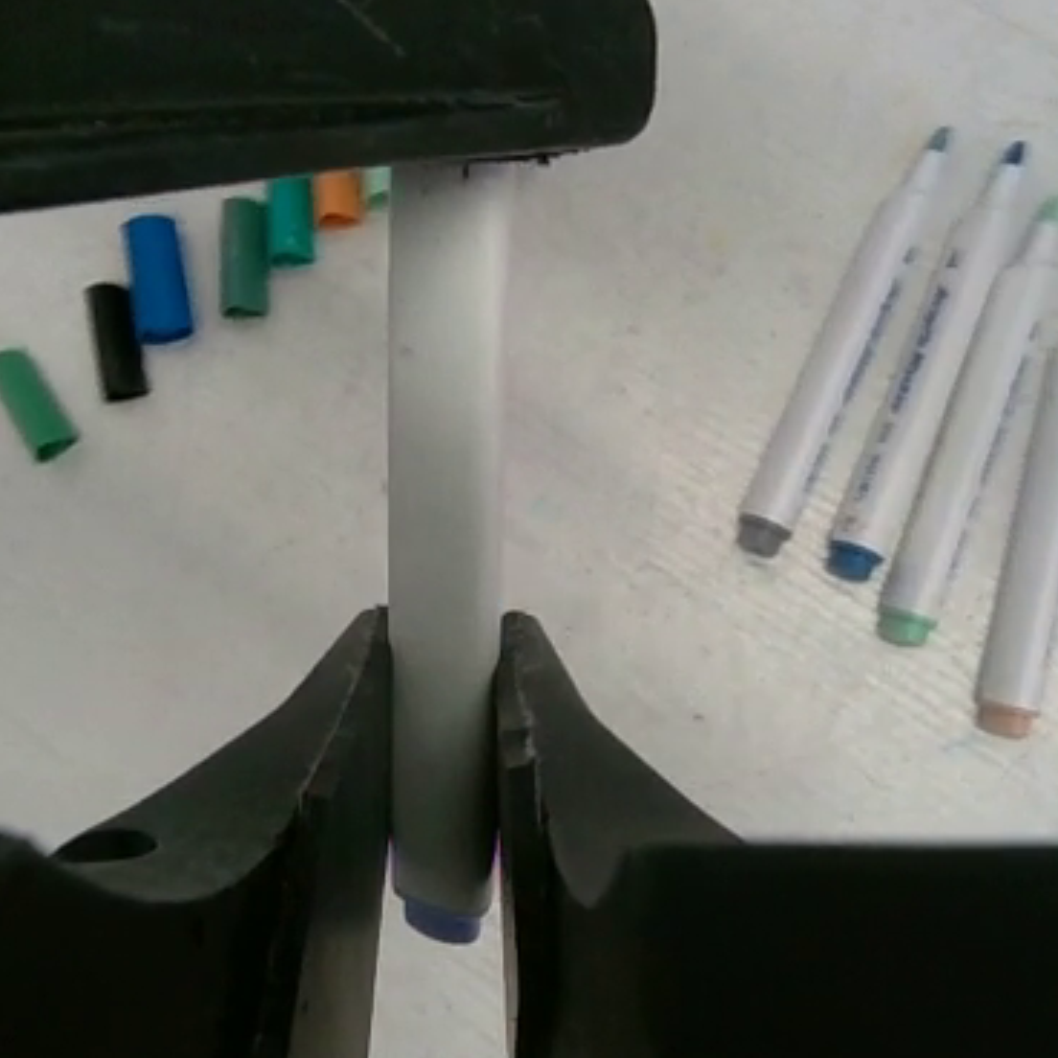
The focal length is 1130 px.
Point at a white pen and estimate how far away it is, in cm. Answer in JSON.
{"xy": [832, 369], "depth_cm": 26.6}
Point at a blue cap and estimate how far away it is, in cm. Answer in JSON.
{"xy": [852, 559], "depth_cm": 26.5}
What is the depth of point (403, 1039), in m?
0.277
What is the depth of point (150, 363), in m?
0.303
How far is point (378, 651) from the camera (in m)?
0.128
